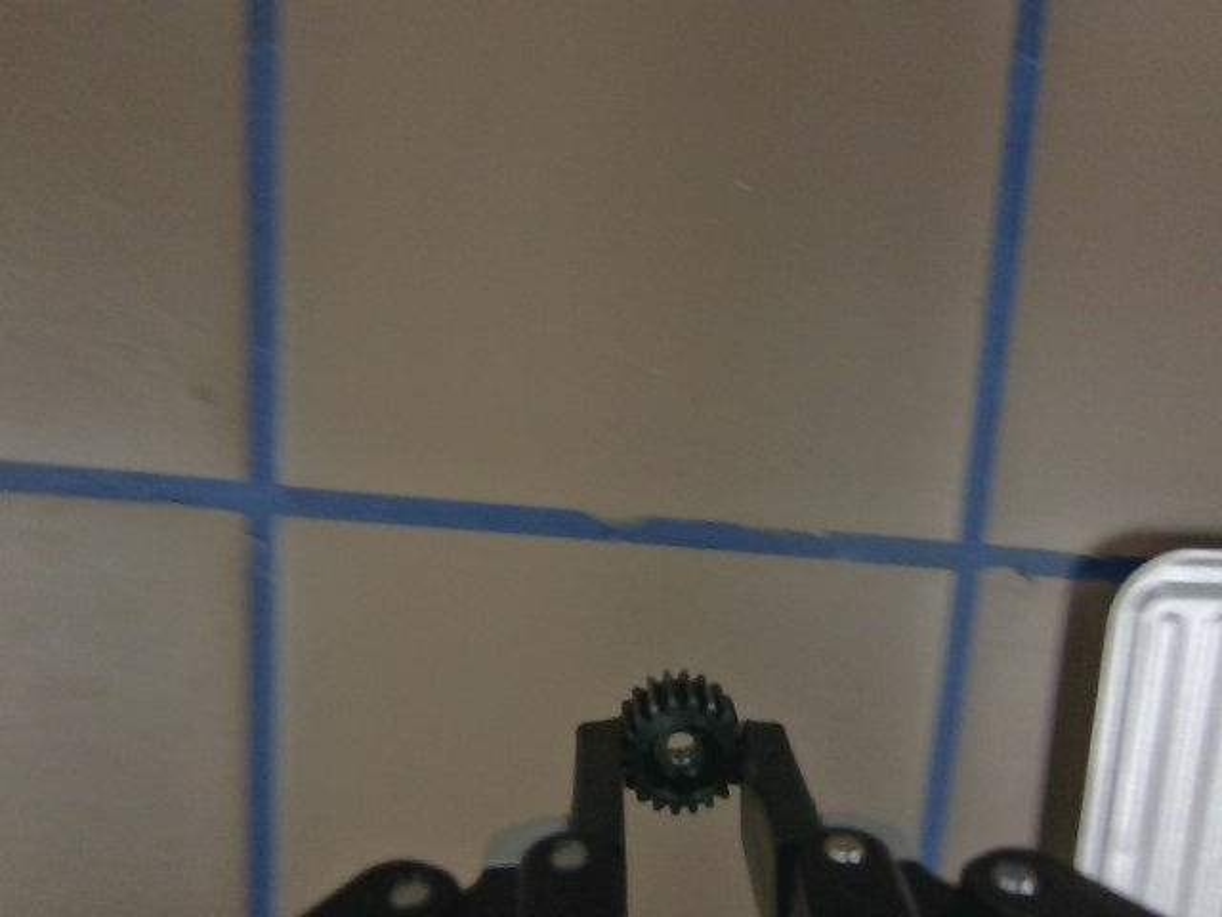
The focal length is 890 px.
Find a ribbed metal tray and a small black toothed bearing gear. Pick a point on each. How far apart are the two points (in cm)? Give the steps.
Ribbed metal tray: at (1156, 736), depth ≈ 33.2 cm
Small black toothed bearing gear: at (680, 728), depth ≈ 15.4 cm
Gap in the image plane ≈ 20.0 cm
Depth gap = 33.2 - 15.4 = 17.8 cm
Straight-line distance = √(gap in the image plane² + depth gap²) = √(20.0² + 17.8²) = 26.8 cm
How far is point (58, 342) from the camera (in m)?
0.284
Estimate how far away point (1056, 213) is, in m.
0.298
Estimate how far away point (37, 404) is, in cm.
28.7
